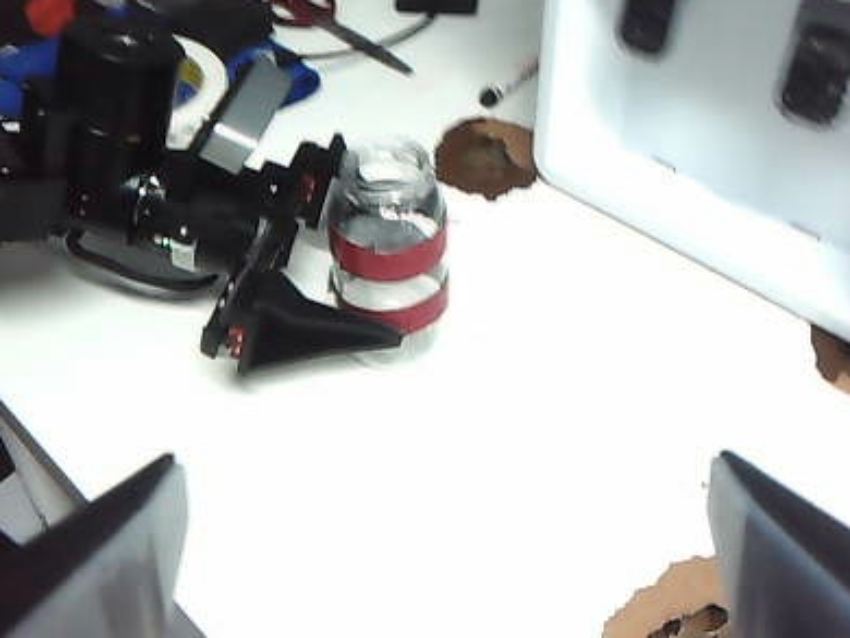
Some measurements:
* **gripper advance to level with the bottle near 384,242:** 0.363 meters.
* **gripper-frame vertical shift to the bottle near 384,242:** Down: 0.194 meters.
